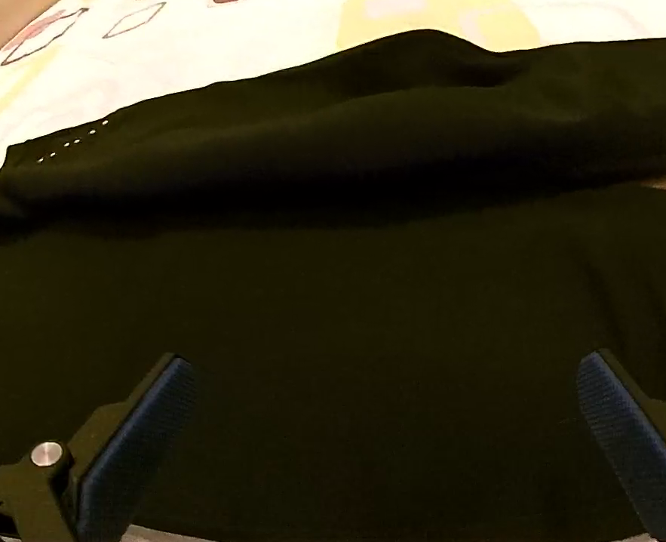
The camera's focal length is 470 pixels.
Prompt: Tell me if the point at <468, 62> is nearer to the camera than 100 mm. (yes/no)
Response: no

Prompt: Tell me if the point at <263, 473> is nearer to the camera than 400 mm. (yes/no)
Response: yes

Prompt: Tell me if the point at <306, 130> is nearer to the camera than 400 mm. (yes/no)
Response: yes

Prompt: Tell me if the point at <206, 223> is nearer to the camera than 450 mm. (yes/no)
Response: yes

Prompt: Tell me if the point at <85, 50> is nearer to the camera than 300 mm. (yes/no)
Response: no

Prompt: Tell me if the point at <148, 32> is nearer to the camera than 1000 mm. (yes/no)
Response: yes

